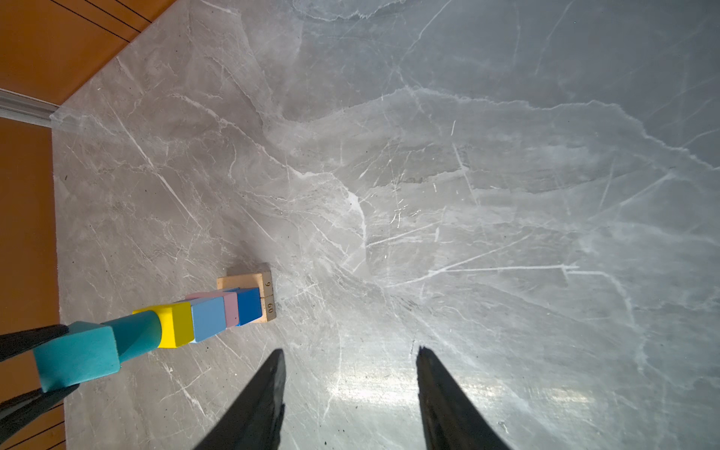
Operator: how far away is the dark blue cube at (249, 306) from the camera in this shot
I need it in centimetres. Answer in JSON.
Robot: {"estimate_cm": 26.4}
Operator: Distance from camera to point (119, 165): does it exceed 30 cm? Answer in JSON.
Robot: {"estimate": true}
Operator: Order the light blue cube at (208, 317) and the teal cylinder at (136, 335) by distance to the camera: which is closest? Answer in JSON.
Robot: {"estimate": "teal cylinder"}
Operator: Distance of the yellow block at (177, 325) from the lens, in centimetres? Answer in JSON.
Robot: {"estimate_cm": 19.9}
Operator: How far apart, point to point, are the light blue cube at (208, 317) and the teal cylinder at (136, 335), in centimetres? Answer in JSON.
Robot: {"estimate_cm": 4.8}
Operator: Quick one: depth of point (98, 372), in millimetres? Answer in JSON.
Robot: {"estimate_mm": 163}
